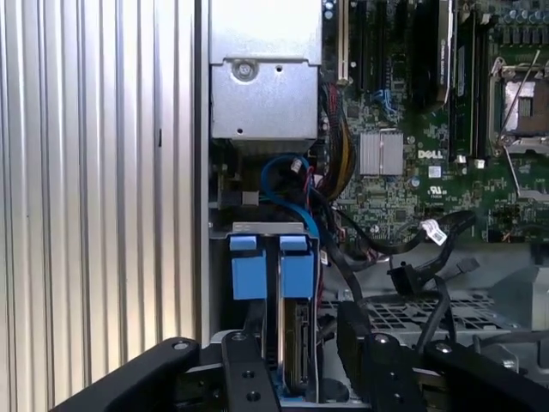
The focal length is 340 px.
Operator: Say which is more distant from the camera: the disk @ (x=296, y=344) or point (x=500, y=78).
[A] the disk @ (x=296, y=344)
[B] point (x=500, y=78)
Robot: [B] point (x=500, y=78)
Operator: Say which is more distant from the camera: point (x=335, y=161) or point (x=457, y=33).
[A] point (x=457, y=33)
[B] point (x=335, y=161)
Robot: [A] point (x=457, y=33)
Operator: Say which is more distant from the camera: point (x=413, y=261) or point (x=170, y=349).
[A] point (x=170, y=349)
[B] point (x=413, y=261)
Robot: [B] point (x=413, y=261)
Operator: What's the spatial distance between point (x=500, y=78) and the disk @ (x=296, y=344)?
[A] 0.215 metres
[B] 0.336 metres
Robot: [B] 0.336 metres
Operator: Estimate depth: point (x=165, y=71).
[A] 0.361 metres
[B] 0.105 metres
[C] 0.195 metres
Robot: [A] 0.361 metres
